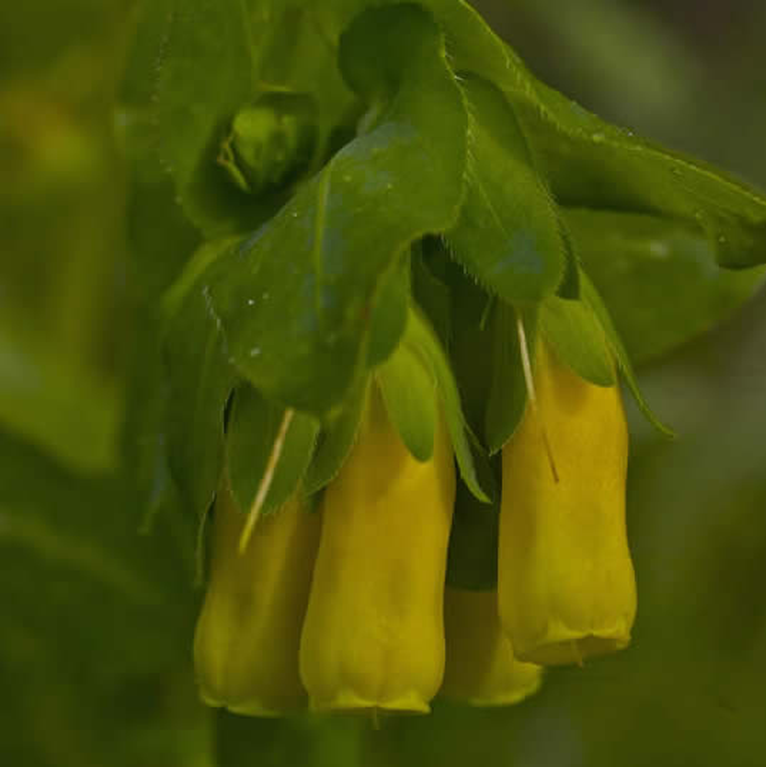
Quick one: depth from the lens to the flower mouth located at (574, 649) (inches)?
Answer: 4.7 inches
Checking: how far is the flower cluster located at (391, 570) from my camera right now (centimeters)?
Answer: 11.7 centimeters
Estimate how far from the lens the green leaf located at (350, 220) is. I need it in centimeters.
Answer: 11.1 centimeters
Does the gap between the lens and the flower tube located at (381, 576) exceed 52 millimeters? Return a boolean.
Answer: true
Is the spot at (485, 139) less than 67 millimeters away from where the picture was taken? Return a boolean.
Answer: false
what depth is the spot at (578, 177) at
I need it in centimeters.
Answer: 13.4 centimeters
